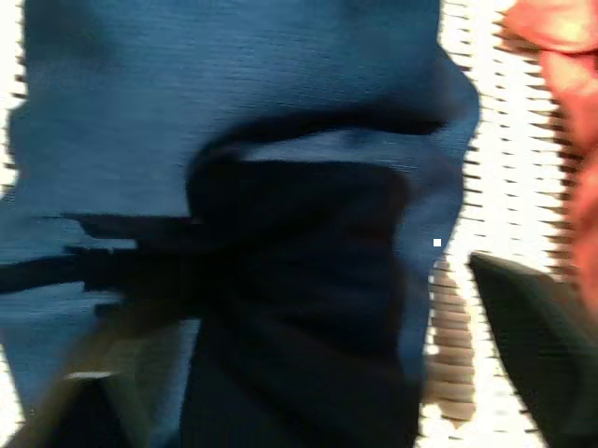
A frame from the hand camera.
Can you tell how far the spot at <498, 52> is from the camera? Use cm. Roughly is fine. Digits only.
12
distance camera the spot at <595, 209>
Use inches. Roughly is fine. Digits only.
4
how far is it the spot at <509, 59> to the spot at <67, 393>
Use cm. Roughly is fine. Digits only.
14
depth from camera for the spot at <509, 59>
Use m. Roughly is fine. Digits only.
0.12
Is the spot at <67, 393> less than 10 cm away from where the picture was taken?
yes
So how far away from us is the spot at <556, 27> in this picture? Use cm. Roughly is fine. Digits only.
11
